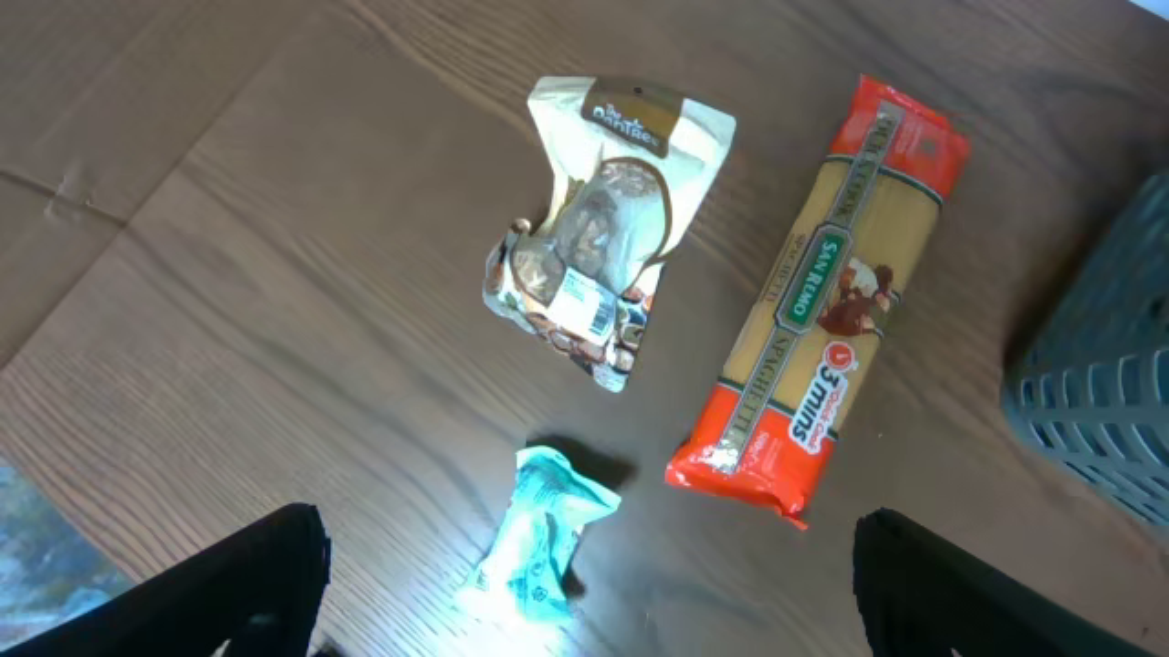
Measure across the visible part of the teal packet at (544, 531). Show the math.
Physical size ≈ 10.2 cm
Endpoints: (507, 619), (571, 470)
Size in the image = √((571 − 507)² + (619 − 470)²) = 162 px
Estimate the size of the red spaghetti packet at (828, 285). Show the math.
Physical size ≈ 30.3 cm
Endpoints: (736, 497), (910, 99)
Size in the image = √((910 − 736)² + (497 − 99)²) = 434 px
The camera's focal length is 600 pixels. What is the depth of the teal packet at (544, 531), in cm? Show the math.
Distance from the camera = focal length × physical size ÷ size in the image = 600 × 10.2 ÷ 162 = 37.8 cm
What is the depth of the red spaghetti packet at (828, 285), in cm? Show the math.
Distance from the camera = focal length × physical size ÷ size in the image = 600 × 30.3 ÷ 434 = 41.9 cm
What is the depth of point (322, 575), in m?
0.096
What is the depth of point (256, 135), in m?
0.490
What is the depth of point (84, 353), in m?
0.471
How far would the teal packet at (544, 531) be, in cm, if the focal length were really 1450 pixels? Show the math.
Distance from the camera = focal length × physical size ÷ size in the image = 1450 × 10.2 ÷ 162 = 91.3 cm
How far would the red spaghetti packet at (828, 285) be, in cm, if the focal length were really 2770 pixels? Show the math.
Distance from the camera = focal length × physical size ÷ size in the image = 2770 × 30.3 ÷ 434 = 193.4 cm
